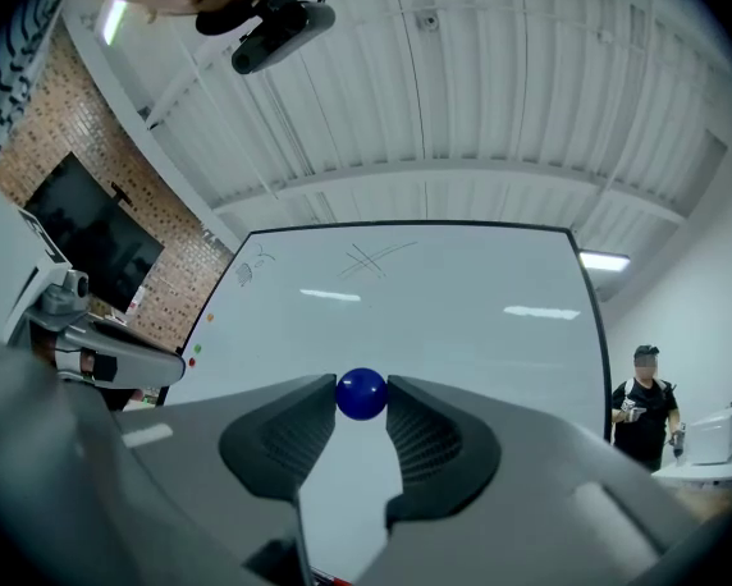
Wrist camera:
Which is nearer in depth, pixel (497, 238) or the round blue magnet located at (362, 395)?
round blue magnet located at (362, 395)
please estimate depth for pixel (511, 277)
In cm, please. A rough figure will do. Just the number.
39
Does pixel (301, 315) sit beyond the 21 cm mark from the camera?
yes
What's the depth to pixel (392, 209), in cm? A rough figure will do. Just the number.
193
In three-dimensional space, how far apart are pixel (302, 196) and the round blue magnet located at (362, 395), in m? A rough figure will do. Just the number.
2.24
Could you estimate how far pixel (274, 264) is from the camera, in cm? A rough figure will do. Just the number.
62
